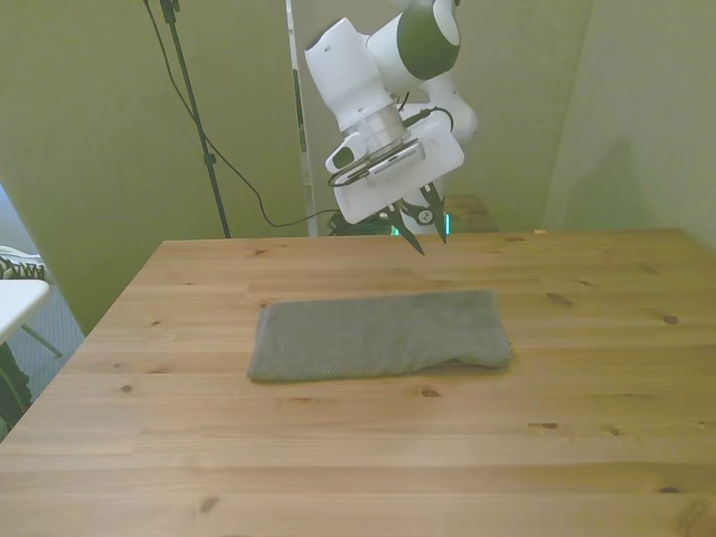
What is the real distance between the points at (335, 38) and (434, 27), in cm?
13.1
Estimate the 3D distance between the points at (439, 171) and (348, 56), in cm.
20.3
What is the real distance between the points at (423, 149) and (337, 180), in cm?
13.4
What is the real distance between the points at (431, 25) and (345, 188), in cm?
24.1
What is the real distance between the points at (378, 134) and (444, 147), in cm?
10.4
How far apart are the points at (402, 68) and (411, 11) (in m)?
0.069
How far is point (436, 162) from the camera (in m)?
0.648
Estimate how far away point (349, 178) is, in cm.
64.3
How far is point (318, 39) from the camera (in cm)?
58.1
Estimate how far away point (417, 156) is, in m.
0.646
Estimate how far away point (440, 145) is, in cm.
64.1
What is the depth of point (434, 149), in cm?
64.2
